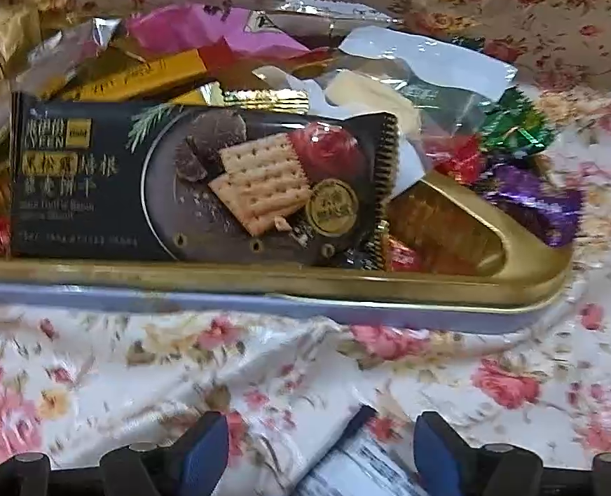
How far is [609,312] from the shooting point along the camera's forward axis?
204 millimetres

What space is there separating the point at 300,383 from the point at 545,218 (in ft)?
0.368

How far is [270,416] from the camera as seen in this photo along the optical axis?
0.548 feet

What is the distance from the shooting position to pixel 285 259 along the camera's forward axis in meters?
0.172

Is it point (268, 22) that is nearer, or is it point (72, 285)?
point (72, 285)

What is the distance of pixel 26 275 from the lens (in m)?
0.167

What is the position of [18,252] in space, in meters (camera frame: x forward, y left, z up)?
(0.167, 0.102, 0.001)

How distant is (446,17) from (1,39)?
25.1 cm

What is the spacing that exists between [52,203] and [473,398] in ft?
0.533

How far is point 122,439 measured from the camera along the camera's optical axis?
6.11 inches

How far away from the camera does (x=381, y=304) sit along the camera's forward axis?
17.0 cm

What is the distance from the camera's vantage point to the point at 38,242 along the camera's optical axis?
166 millimetres

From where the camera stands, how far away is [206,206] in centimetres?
16.8

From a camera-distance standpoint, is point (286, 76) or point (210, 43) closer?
point (286, 76)

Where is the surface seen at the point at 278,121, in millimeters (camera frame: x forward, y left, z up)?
(170, 9, 42)

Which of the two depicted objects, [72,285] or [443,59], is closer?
[72,285]

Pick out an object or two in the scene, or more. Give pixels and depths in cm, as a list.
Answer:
- cracker pack (201, 181): 16.7 cm
- gold tray (208, 279): 16.8 cm

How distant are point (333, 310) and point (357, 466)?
0.052 metres
